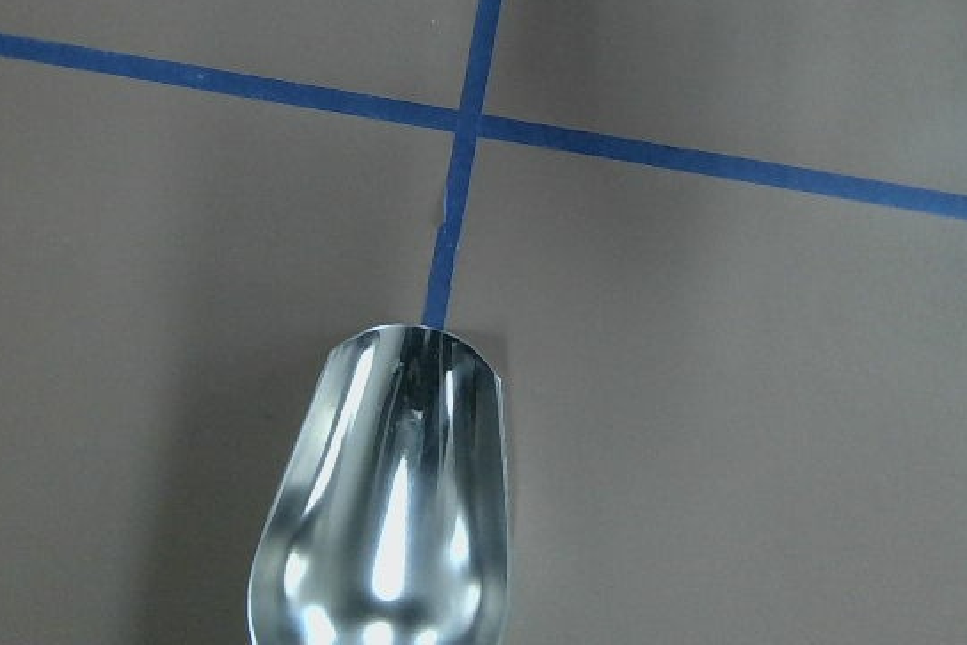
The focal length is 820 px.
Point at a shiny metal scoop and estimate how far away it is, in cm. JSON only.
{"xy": [383, 548], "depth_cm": 31.7}
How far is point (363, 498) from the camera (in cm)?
32.0
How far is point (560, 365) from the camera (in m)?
0.350
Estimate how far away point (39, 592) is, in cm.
34.7
